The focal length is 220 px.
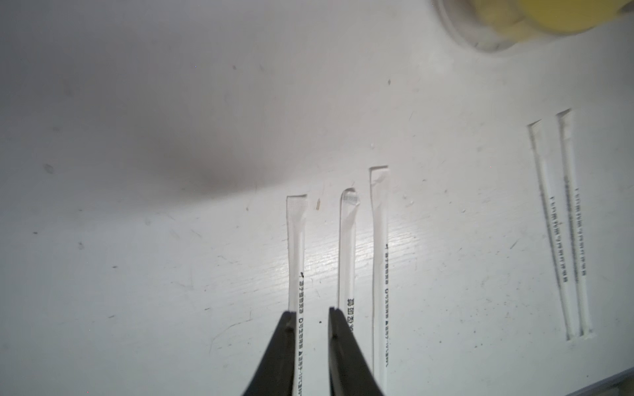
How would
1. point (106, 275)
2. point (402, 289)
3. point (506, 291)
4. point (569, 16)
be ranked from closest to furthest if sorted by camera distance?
1. point (569, 16)
2. point (106, 275)
3. point (402, 289)
4. point (506, 291)

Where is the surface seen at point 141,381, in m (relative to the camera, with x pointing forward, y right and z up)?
(0.171, -0.132, -0.136)

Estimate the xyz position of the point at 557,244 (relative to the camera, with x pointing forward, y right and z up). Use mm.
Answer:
(211, 233, -45)

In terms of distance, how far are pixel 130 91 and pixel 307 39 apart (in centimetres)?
11.3

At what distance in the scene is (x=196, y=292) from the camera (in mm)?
164

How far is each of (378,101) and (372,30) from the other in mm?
43

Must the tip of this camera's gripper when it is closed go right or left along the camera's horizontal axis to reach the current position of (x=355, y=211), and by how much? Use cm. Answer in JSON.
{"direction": "right", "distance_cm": 3.3}

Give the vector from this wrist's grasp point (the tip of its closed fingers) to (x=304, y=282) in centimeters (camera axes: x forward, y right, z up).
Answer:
(8.2, -0.7, -1.6)

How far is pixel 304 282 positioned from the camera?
0.580 ft

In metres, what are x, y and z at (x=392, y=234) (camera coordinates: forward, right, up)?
(0.181, 0.064, -0.031)

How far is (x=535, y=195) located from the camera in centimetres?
19.8

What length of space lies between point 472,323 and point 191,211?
26.7cm

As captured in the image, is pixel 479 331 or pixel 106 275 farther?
pixel 479 331

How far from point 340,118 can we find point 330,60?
0.119 ft

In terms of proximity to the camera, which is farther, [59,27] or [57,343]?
[57,343]

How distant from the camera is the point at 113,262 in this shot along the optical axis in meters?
0.151

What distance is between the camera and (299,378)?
194mm

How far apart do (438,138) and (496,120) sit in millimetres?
52

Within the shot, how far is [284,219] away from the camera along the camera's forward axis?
0.165 meters

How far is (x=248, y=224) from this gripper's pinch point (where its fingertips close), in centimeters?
8.6

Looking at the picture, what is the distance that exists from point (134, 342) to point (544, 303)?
0.372 m

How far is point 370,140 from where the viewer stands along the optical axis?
164mm

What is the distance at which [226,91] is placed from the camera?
0.143 meters

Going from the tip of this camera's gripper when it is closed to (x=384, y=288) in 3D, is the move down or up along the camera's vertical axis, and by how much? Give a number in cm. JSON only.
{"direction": "down", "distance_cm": 2.5}

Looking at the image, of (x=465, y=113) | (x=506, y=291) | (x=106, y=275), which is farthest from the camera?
(x=506, y=291)

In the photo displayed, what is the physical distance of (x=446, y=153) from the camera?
17.6 centimetres

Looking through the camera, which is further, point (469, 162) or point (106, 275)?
point (469, 162)
